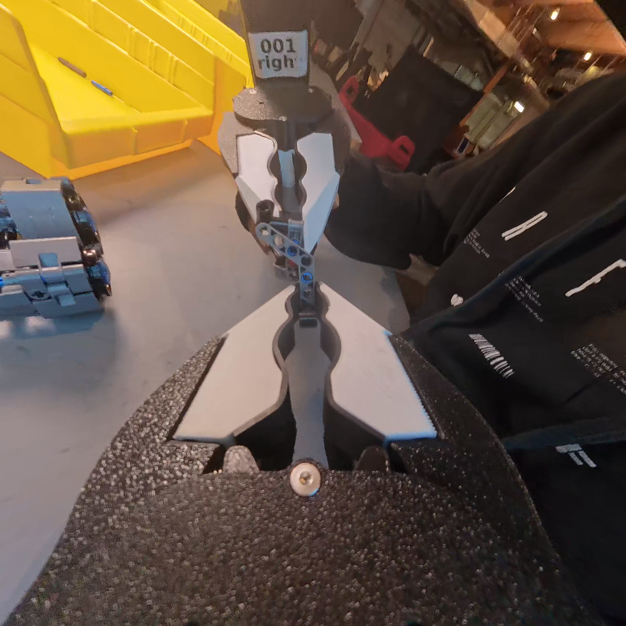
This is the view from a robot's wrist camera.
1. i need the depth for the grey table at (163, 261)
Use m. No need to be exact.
Around 0.21 m
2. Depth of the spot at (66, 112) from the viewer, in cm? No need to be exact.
Around 27 cm
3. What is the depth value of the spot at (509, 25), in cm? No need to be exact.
Around 413 cm
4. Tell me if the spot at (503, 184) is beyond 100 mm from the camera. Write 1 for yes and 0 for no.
1
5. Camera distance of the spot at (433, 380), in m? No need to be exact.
Around 0.08 m
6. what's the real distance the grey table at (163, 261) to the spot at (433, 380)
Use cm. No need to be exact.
Around 22 cm
